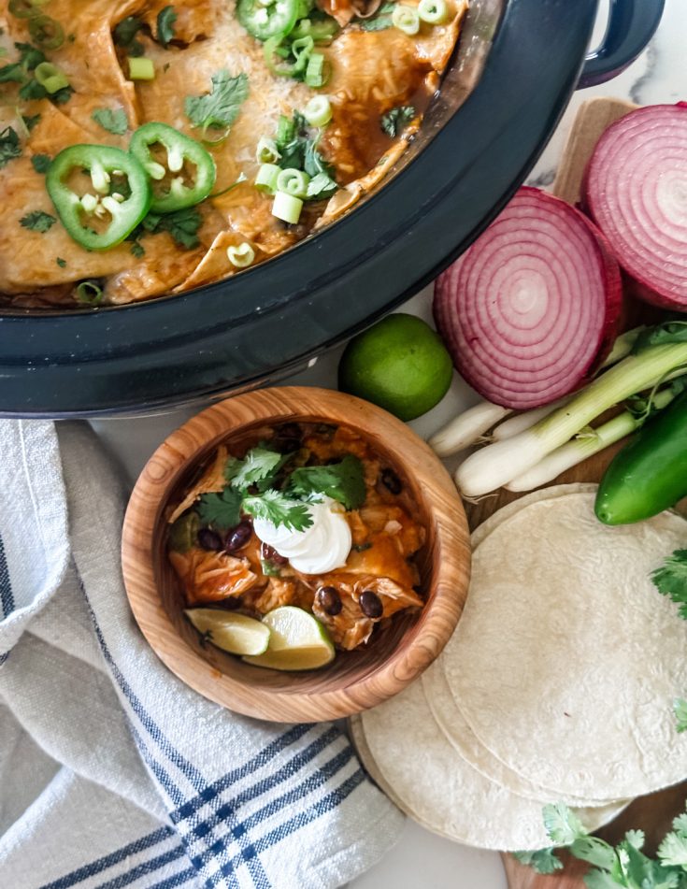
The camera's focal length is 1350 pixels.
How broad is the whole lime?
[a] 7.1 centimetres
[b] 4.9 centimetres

b

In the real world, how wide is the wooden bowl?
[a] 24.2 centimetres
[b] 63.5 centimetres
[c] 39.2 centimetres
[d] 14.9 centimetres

d

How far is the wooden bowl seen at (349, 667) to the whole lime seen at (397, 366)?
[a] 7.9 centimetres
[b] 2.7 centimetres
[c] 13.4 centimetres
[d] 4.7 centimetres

c

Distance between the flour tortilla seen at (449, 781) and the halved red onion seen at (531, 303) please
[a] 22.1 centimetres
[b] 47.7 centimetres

a

